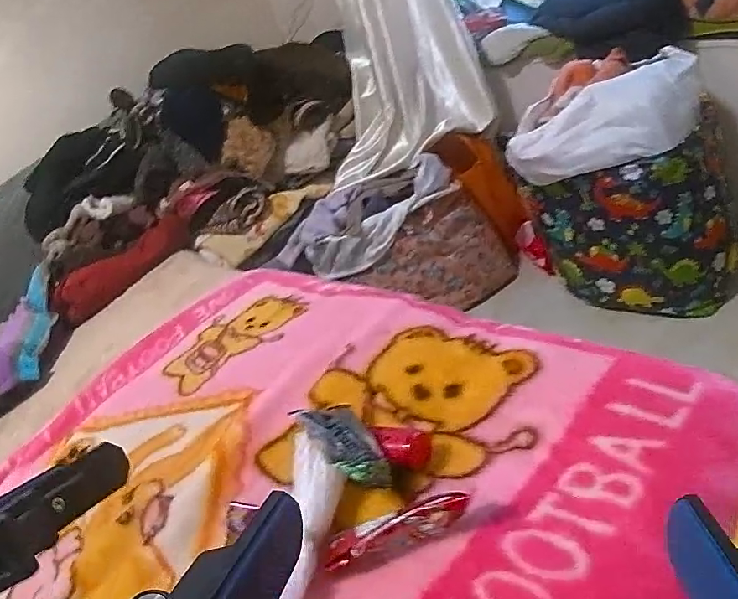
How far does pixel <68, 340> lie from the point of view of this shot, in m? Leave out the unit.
1.286
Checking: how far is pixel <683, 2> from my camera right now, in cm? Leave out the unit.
100.5
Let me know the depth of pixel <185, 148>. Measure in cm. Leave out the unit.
163.1
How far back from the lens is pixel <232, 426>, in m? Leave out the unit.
0.441
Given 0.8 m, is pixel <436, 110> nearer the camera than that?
No.
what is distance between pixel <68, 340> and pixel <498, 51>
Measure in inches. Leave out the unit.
62.7
